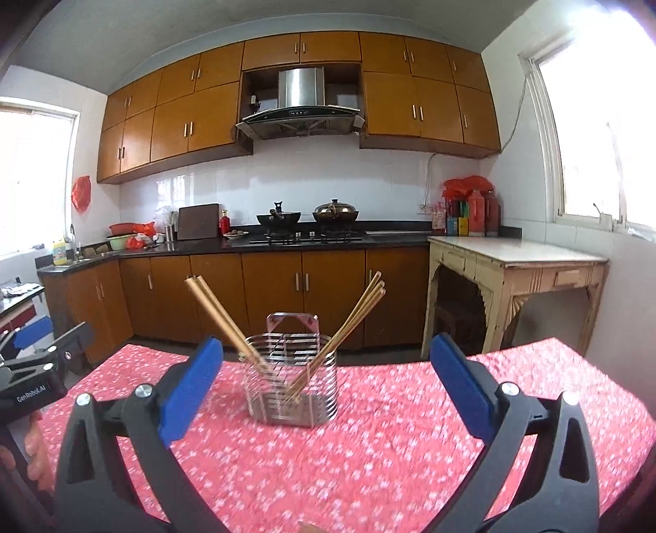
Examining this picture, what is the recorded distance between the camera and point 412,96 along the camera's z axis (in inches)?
54.11

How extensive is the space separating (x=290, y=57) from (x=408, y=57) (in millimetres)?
858

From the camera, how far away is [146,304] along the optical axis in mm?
1518

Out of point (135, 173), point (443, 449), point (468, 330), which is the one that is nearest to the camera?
point (443, 449)

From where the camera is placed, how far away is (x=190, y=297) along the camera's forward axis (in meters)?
1.49

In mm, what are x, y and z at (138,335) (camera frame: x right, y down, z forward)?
(-1568, 565, 1607)

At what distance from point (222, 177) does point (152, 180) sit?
0.79 m

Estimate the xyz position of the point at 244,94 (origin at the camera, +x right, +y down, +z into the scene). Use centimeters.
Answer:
(-60.9, -128.0, 147.7)

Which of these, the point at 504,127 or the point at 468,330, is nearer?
the point at 468,330

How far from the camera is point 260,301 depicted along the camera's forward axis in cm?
149.1

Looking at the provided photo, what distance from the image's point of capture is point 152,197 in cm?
189.9

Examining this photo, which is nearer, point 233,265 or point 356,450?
point 356,450

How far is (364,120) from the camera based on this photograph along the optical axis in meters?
1.47

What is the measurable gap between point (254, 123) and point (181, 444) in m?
1.67

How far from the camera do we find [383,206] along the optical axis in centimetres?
189.5

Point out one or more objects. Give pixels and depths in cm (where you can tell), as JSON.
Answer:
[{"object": "table", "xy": [410, 431], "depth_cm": 30.2}, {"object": "wire caddy", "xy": [288, 376]}]

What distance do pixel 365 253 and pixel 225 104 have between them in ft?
4.67

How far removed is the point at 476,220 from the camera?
154.1 cm
